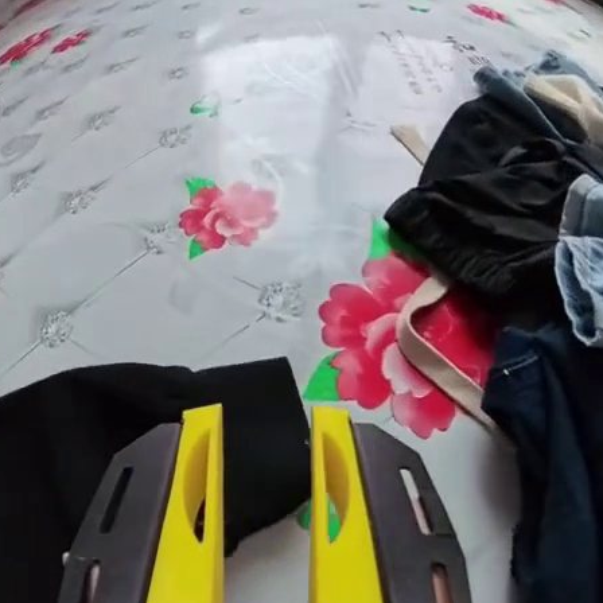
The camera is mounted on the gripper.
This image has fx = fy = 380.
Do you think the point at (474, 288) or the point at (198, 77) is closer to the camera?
the point at (474, 288)
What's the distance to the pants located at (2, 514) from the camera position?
9 inches
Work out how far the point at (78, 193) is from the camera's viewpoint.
16 inches
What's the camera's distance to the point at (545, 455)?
8 inches
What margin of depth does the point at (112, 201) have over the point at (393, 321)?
3 inches
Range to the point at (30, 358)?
12 inches
